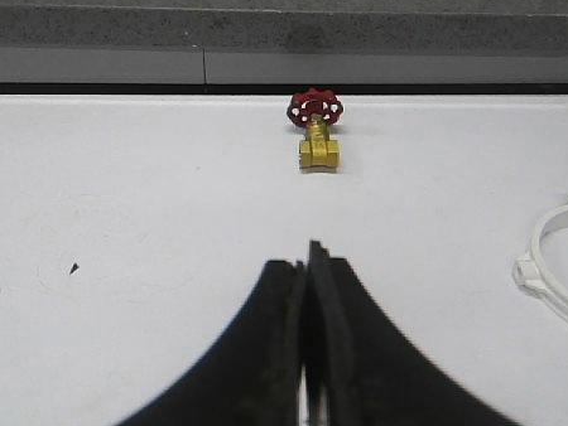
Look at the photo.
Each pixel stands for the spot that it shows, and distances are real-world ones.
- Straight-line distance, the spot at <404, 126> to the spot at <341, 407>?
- roughly 54.3 centimeters
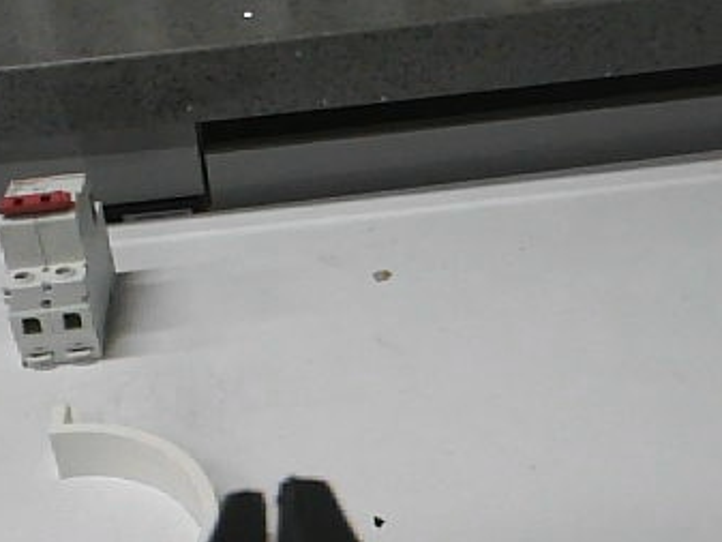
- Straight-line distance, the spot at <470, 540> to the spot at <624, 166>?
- roughly 30.2 centimeters
